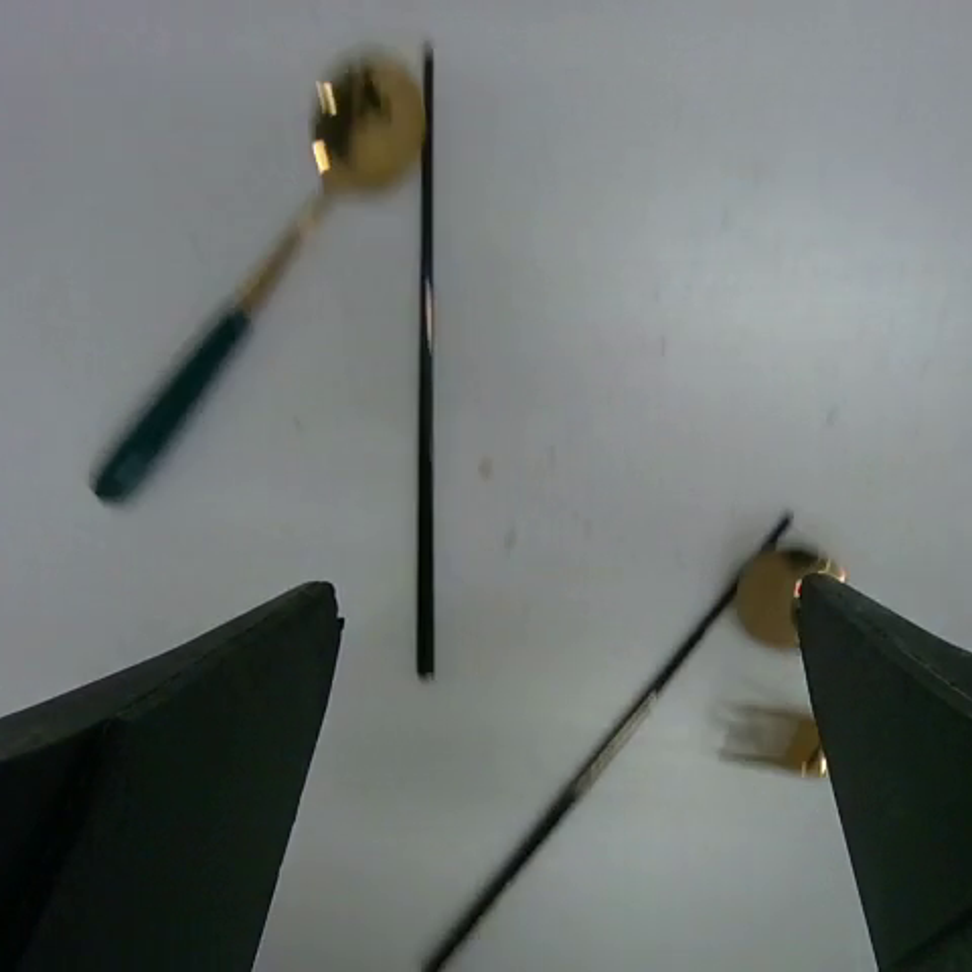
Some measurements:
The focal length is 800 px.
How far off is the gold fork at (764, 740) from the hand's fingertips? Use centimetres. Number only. 18.7
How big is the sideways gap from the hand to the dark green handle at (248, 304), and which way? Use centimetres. left 11.8
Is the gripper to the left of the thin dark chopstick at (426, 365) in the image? No.
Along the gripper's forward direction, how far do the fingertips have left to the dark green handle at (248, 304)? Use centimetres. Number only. 15.4
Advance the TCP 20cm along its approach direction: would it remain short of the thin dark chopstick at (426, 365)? No.
